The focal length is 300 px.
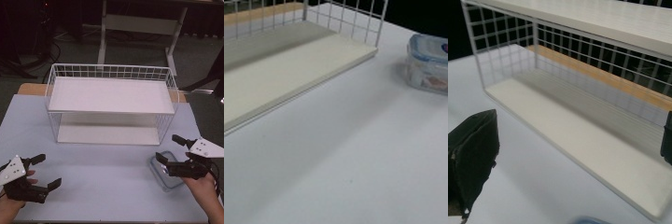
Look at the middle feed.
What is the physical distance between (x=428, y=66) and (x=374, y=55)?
113mm

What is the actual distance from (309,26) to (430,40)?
0.209m

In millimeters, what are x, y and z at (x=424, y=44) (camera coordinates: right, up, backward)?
(121, 94, -417)

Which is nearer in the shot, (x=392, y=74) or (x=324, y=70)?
(x=324, y=70)

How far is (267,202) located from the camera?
0.225 meters

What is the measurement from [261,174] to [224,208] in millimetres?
42

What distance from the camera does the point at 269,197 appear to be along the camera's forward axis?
0.229 metres

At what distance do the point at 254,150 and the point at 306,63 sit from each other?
0.556 feet

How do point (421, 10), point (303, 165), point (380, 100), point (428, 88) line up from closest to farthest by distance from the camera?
point (303, 165) < point (380, 100) < point (428, 88) < point (421, 10)

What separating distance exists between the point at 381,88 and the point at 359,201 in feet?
0.644

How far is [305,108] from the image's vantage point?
335 mm

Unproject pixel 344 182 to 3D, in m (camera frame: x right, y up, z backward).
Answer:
(0.007, -0.060, -0.255)

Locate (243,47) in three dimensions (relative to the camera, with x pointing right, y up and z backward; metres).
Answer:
(-0.131, 0.092, -0.411)

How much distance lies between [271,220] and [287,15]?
441 millimetres

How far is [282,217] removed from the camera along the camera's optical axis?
0.217 meters

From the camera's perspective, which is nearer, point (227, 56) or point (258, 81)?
point (258, 81)

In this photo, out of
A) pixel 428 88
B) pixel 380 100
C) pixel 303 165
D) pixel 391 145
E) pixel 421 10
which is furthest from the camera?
pixel 421 10

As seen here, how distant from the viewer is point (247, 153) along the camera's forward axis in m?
0.264

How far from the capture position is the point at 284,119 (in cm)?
31.2

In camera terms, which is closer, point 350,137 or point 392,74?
point 350,137

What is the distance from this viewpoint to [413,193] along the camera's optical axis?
0.846 ft

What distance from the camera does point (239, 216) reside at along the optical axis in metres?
0.212

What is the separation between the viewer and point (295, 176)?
251mm
